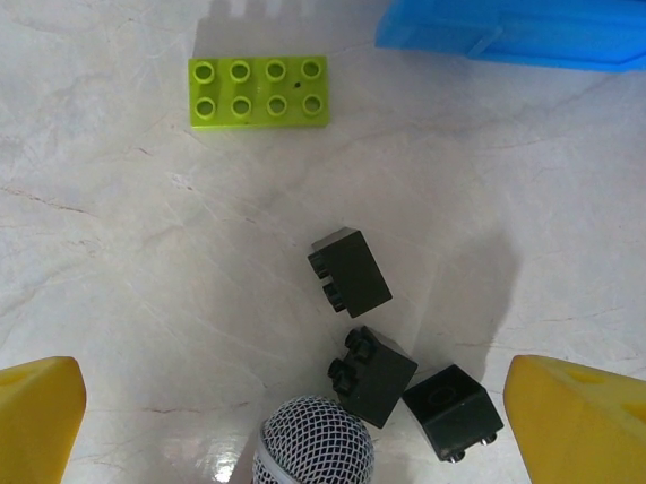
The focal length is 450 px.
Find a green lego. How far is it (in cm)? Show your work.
Pixel: (237, 93)
Endpoints: (190, 94), (327, 91)
Size in pixels = √((327 - 190)² + (94 - 91)²) = 137 px
True size ≈ 6.2 cm
Distance = focal length × true size / size in pixels = 450 × 6.2 / 137 = 20.4 cm
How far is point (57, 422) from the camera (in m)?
0.084
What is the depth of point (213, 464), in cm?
21.1
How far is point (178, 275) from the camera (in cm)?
21.0
